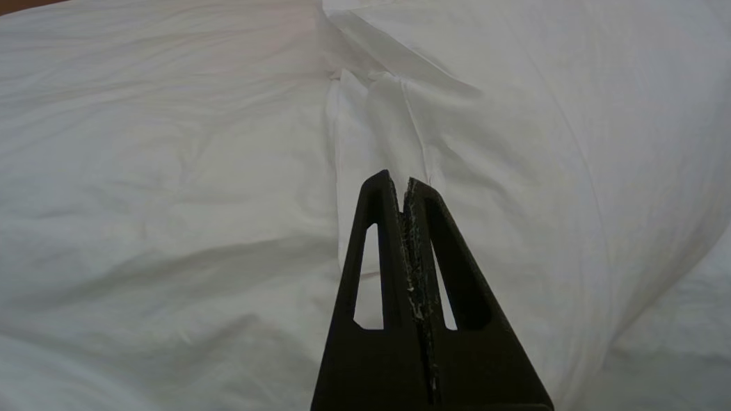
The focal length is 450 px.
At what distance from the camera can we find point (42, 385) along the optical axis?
0.369 meters

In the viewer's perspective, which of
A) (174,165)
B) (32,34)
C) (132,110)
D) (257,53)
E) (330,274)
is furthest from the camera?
(32,34)

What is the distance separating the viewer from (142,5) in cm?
102.9

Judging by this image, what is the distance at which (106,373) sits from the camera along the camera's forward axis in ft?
1.188

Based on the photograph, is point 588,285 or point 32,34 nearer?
point 588,285

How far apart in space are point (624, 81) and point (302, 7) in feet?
2.579

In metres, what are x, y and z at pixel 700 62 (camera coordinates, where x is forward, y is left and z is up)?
(0.368, -0.276, 0.118)

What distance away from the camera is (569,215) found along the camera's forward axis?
0.961ft

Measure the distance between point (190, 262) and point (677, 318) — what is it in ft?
1.257

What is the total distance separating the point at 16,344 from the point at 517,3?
1.706 feet

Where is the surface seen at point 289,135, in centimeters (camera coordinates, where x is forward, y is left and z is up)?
(40.6, 6.8, 6.2)

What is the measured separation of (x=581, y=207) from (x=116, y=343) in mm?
363

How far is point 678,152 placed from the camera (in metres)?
0.328

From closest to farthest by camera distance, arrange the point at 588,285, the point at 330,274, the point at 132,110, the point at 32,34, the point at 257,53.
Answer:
the point at 588,285 < the point at 330,274 < the point at 132,110 < the point at 257,53 < the point at 32,34

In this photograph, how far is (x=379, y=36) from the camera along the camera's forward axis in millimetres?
395

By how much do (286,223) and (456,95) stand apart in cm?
15.9

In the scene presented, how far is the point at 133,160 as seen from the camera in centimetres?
39.8

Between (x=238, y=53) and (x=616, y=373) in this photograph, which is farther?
(x=238, y=53)

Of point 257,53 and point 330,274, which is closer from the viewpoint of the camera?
point 330,274

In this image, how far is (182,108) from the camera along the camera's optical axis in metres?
0.461

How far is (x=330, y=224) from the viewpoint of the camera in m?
0.339

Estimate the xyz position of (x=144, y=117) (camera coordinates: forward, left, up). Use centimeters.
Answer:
(44.3, 21.6, 8.6)

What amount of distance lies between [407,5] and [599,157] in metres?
0.219
